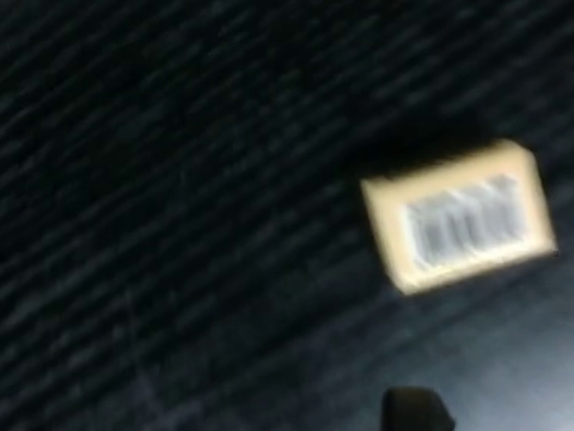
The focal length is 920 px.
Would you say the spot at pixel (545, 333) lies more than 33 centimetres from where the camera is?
No.
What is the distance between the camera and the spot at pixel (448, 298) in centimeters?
18.4 centimetres.
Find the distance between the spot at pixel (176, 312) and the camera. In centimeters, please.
17.8 centimetres.
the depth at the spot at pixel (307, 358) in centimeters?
18.3 centimetres.
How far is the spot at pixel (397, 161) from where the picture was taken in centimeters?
17.8 centimetres.
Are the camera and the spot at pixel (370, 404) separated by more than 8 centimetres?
Yes.
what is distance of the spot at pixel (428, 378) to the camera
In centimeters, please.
18.7 centimetres.
